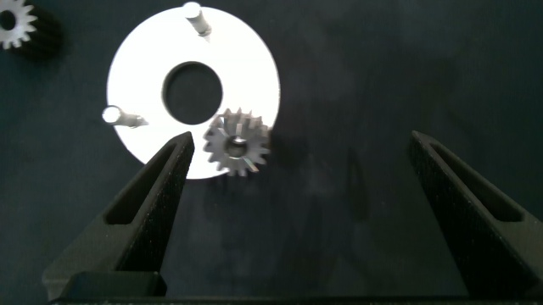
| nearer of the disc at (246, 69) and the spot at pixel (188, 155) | the spot at pixel (188, 155) |
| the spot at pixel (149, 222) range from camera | 8.0 cm |
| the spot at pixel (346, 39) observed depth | 21.7 cm |
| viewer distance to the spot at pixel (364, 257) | 22.5 cm |
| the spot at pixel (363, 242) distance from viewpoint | 22.5 cm |
